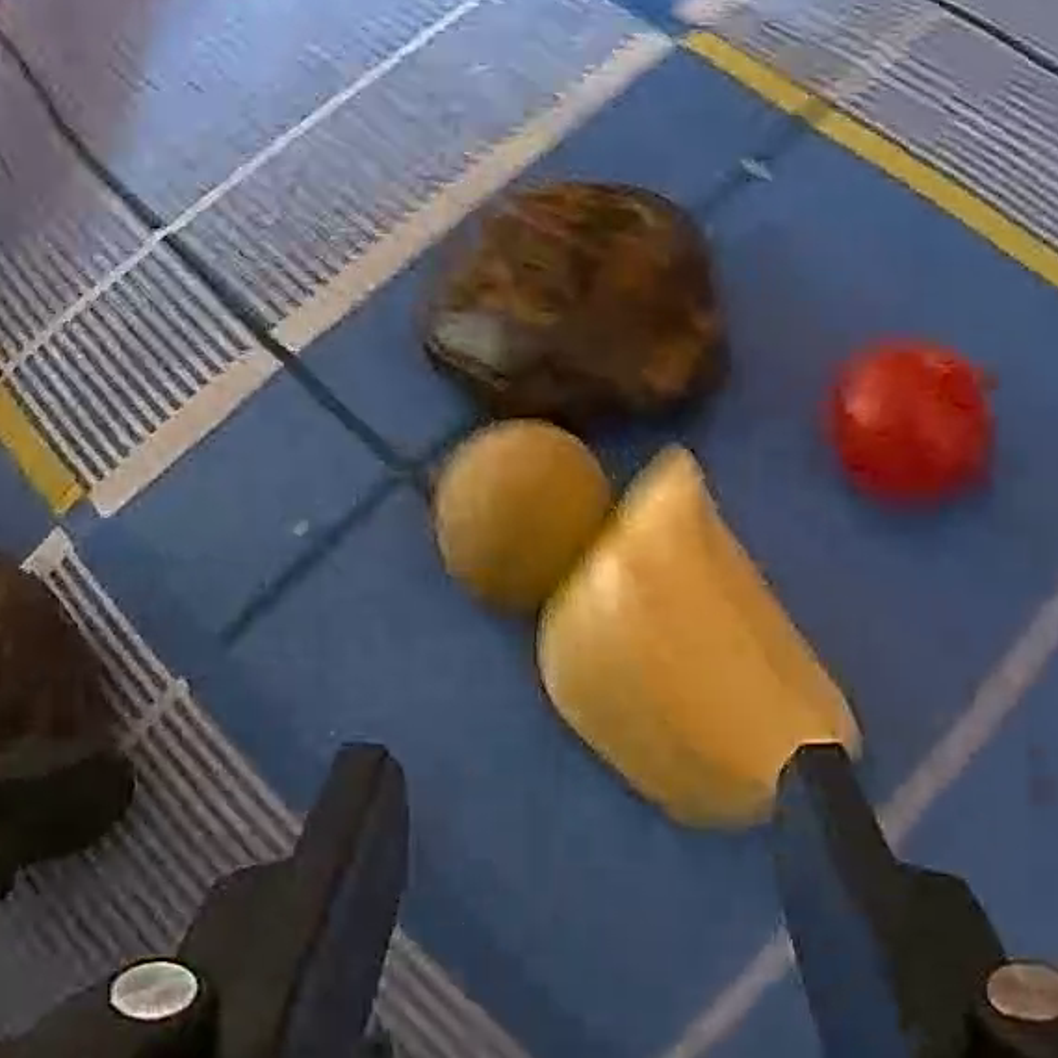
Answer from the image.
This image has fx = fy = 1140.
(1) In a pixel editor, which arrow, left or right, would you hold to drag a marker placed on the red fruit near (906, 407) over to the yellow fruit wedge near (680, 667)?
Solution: left
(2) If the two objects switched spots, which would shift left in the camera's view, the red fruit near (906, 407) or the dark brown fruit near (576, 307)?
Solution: the red fruit
